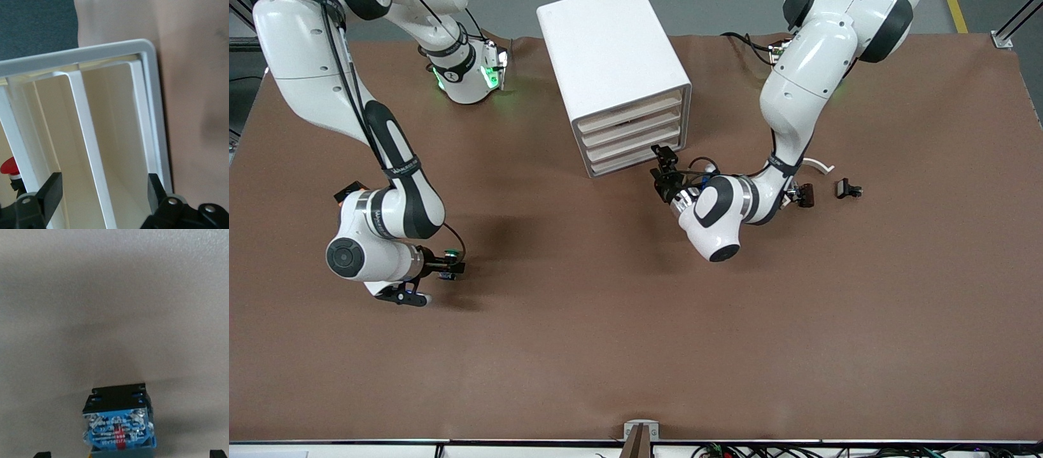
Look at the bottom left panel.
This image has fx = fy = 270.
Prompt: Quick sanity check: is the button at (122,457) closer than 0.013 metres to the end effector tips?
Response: no

